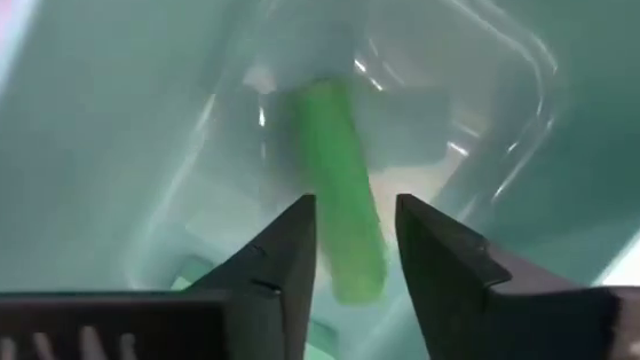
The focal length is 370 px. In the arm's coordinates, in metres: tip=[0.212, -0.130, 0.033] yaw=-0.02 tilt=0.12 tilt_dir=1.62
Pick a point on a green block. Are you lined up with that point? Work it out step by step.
Green block: pixel (338, 205)
Spot straight below the gripper: (359, 181)
Gap right in the picture: about -0.008 m
Gap up in the picture: about -0.008 m
Picture right, in the arm's axes = (cos(yaw), sin(yaw)) = (cos(-0.02), sin(-0.02)) = (1.000, -0.020)
Picture up, in the arm's axes = (-sin(yaw), cos(yaw)) = (0.020, 1.000)
Move = gap right * picture right + gap up * picture up = -0.008 * (1.000, -0.020) + (-0.008) * (0.020, 1.000) = (-0.008, -0.008) m
Goal = tip + move = (0.212, -0.130) + (-0.008, -0.008) = (0.204, -0.138) m
Distance to move = sqrt((-0.008)^2 + (-0.008)^2) = 0.011 m
Lined up (within 0.02 m)? 0.011 < 0.02, so yes
